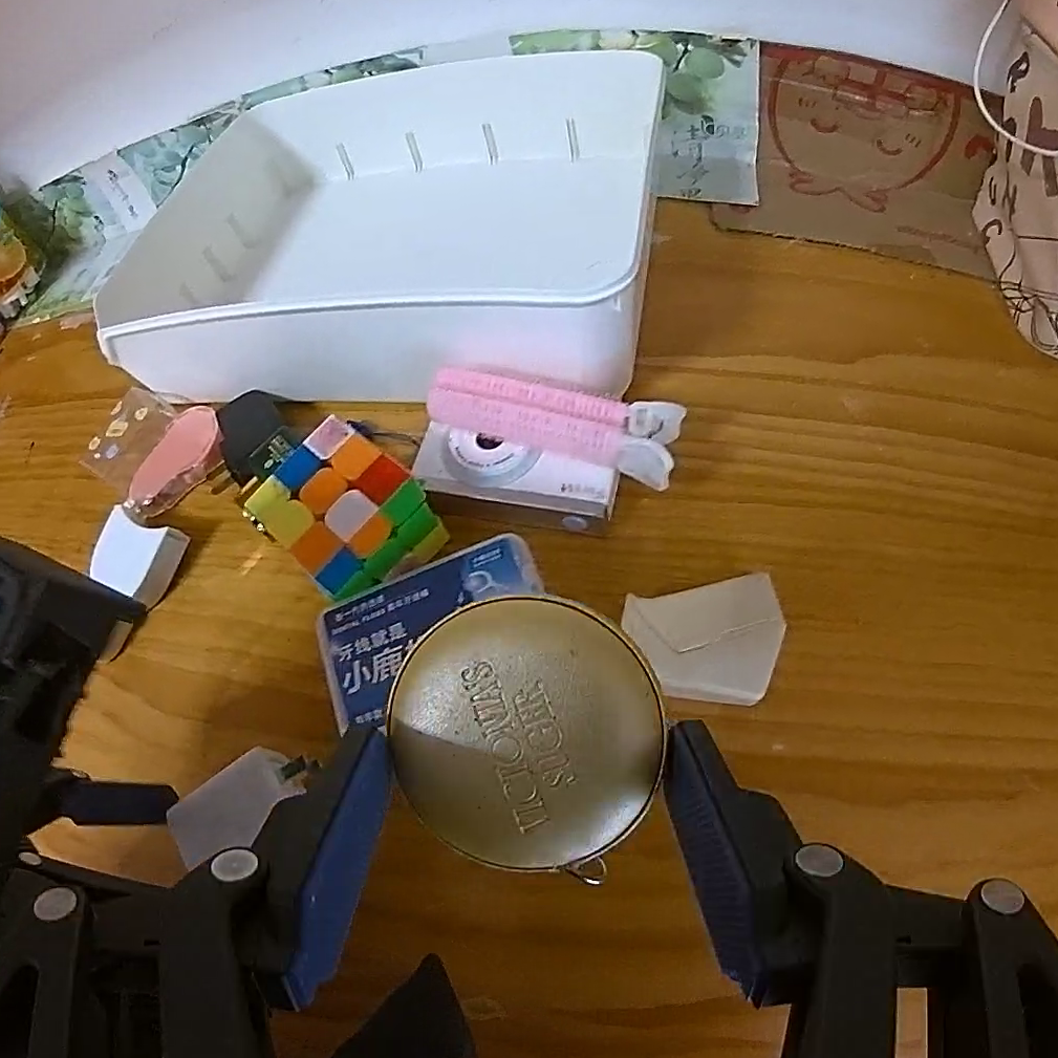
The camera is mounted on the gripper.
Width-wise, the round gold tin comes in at 5.1 cm.
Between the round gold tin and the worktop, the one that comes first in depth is the round gold tin.
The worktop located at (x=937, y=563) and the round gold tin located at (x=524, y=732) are 22.7 cm apart.
